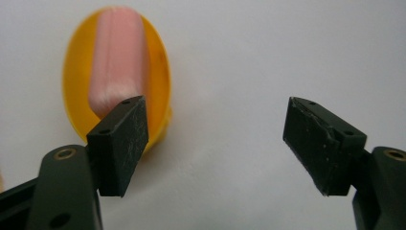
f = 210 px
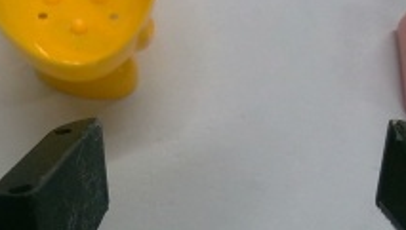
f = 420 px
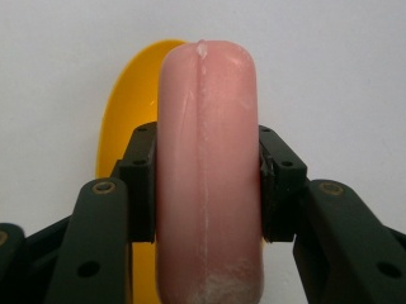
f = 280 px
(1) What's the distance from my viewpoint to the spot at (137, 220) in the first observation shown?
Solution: 6.2 inches
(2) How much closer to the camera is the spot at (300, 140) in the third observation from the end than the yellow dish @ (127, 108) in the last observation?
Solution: 1.5 inches
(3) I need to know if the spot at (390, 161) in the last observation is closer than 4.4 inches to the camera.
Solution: No
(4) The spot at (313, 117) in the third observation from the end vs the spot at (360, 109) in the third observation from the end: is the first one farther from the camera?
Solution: No
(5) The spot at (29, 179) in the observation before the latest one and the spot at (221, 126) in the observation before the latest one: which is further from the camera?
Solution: The spot at (221, 126) in the observation before the latest one
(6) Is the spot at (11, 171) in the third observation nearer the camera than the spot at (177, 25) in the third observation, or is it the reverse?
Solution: The spot at (11, 171) in the third observation
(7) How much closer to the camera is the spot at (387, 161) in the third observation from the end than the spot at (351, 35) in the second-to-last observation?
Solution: 7.9 inches
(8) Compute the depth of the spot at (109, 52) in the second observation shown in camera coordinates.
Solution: 6.5 inches
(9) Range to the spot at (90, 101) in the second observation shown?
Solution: 8.0 inches
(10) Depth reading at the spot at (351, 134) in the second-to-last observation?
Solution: 8.8 inches
